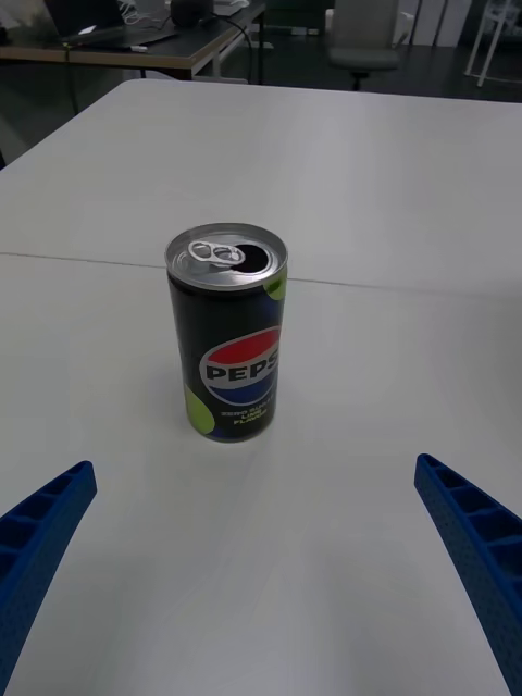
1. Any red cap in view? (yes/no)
No
2. So which is further, the surface at (169, 120) or the surface at (76, 57)? Reply in plain English.
Given the surface at (169, 120) and the surface at (76, 57), the farther one from the lens is the surface at (76, 57).
3. Depth estimate for the surface at (194, 378), please. Measure in millimetres. Reply in plain English.
Looking through the camera, the surface at (194, 378) is about 207 mm away.
